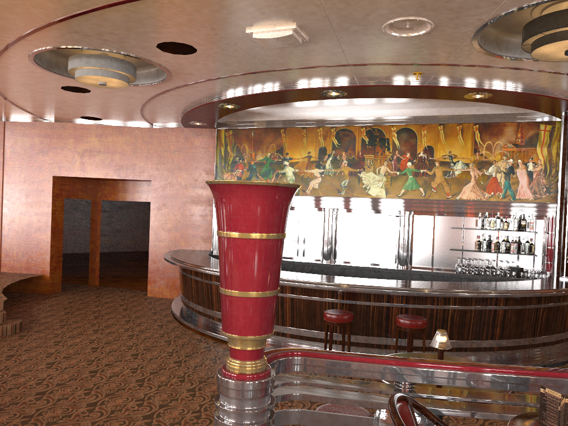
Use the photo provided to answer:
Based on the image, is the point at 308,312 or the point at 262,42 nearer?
the point at 262,42

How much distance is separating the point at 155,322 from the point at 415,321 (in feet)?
14.6

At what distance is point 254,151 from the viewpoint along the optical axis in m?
9.86

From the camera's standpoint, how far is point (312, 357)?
2.25 meters

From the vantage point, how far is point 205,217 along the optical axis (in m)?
10.1

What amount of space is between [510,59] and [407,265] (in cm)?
450

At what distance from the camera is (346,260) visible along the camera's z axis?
9409mm

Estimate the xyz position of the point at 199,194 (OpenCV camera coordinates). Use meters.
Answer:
(-1.73, -0.52, 10.11)

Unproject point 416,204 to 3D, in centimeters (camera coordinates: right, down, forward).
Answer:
(235, -27, 872)

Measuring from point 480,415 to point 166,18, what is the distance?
4.00m

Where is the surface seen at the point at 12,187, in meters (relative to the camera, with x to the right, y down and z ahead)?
(-5.67, -0.67, 10.27)

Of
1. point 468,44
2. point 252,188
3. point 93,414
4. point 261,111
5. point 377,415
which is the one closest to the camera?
point 252,188

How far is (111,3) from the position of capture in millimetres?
4135

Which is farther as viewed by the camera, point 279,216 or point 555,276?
point 555,276

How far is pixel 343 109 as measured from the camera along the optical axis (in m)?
8.97

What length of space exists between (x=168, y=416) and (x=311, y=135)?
622cm

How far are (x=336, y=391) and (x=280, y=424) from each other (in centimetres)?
30

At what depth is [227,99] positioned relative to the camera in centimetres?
733

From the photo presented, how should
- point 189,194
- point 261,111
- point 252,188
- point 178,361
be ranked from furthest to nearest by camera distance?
point 189,194
point 261,111
point 178,361
point 252,188

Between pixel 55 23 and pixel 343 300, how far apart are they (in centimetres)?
438

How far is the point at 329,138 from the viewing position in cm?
931

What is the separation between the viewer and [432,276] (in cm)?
844

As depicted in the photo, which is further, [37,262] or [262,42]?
[37,262]
